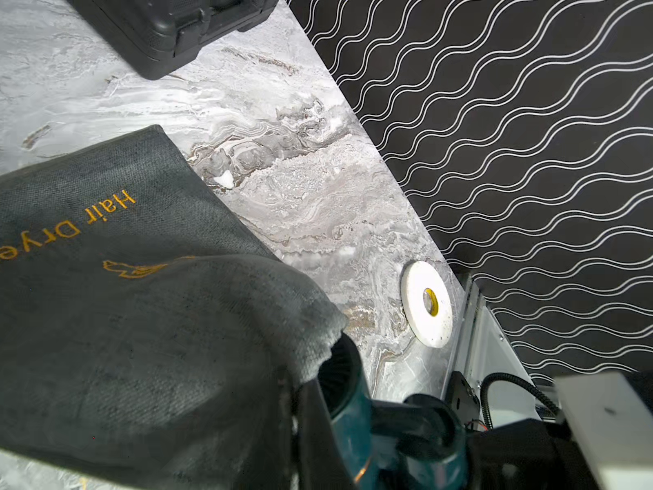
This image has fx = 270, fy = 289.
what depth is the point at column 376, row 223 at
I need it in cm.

Approximately 42.9 centimeters

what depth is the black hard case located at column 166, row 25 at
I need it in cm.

Approximately 20.5 centimeters

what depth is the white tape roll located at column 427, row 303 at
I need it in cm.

Approximately 45.9 centimeters

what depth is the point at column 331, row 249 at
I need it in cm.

Approximately 35.0 centimeters

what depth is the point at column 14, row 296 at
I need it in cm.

Approximately 13.6 centimeters

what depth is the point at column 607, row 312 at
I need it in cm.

Approximately 50.0 centimeters

